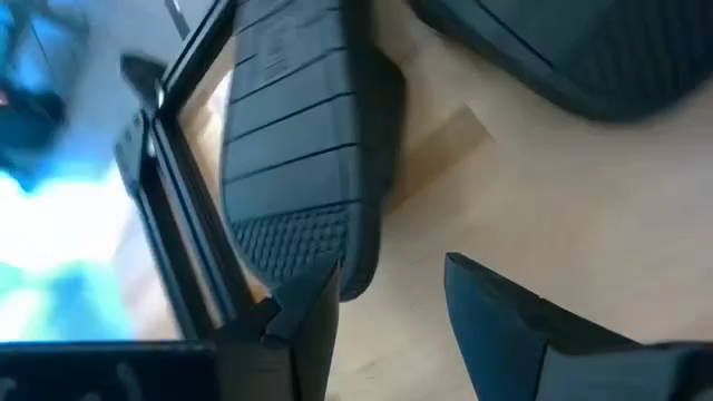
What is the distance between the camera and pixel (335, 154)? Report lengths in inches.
5.8 in

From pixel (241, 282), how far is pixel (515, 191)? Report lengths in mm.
205 mm

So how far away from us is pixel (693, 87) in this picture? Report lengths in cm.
12.0 cm

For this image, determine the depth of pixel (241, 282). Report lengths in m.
0.275 m

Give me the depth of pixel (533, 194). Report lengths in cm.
16.9 cm

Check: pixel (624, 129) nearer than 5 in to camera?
no

